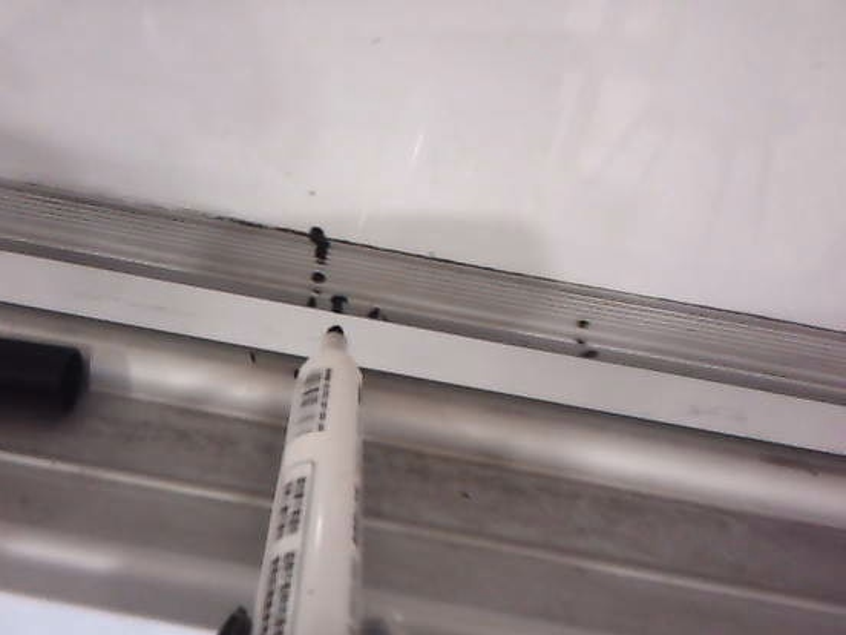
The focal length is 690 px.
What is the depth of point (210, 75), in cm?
14.1
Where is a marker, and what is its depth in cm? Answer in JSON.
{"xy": [310, 591], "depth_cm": 9.3}
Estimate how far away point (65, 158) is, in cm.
15.7
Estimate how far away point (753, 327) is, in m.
0.159
